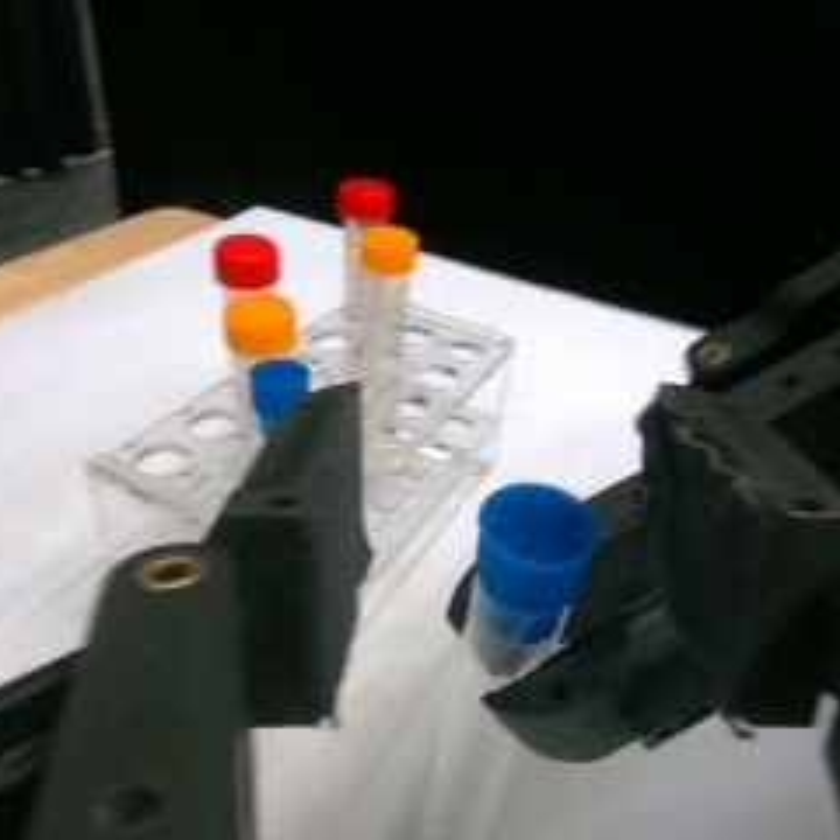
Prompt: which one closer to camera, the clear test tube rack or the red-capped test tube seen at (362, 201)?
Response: The clear test tube rack.

